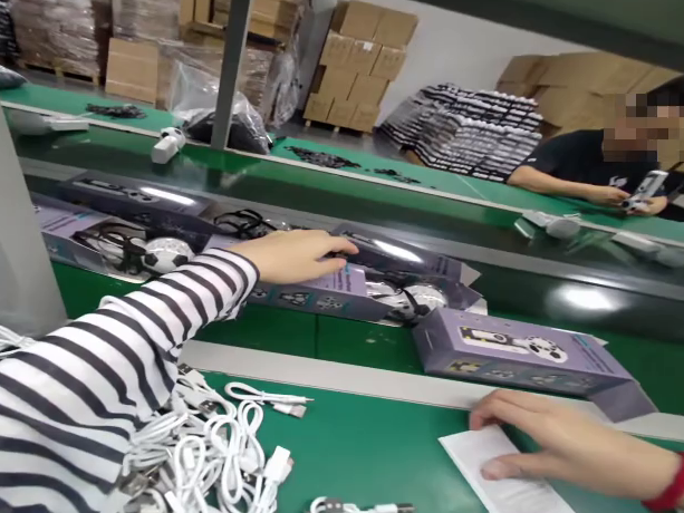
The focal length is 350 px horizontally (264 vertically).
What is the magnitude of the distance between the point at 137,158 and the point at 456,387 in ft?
2.797

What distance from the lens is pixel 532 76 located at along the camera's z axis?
4.433 metres

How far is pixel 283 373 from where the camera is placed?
320 mm

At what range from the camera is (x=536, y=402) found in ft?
1.066

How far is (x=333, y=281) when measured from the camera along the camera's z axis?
1.304ft

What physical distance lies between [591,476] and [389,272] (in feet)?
1.048

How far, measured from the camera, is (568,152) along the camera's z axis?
148.9 cm

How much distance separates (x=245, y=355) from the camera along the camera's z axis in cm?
31.8

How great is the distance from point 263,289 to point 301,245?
11.1 cm

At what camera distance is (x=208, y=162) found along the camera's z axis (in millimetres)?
966

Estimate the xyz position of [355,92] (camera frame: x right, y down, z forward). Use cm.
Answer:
(10.3, -261.0, 459.5)

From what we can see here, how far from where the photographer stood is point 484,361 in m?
0.382

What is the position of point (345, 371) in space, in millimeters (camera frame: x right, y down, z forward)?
(1, 150, 338)

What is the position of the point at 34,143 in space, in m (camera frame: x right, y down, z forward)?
(-0.680, -0.332, 0.699)

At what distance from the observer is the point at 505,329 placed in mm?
417
